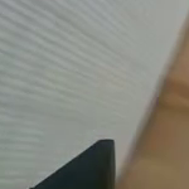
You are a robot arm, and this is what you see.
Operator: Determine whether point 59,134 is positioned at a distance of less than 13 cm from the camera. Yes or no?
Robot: No
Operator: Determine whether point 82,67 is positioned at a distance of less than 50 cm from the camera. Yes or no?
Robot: Yes
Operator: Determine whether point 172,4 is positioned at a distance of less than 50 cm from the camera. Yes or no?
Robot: Yes
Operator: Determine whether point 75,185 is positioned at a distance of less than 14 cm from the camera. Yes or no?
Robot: Yes
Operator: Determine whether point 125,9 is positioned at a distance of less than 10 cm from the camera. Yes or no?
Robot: No
